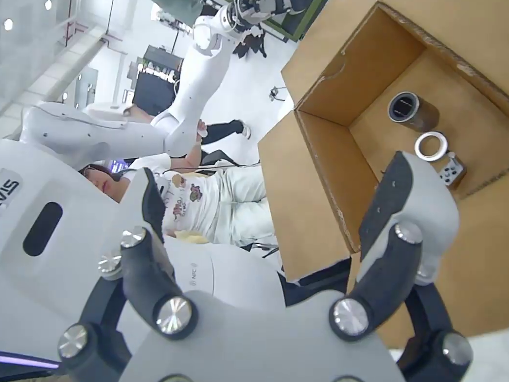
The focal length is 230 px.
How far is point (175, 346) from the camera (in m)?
0.052
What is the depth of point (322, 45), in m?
0.441
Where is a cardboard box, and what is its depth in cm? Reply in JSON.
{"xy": [479, 21], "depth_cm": 20.1}
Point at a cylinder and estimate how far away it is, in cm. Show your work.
Location: (408, 109)
Edges: (407, 127), (420, 97)
Size in the image = √((420 - 407)² + (127 - 97)²) = 33 px
True size ≈ 4.9 cm
Distance = focal length · true size / size in the image = 230 · 4.9 / 33 = 34.2 cm
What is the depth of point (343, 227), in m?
0.334
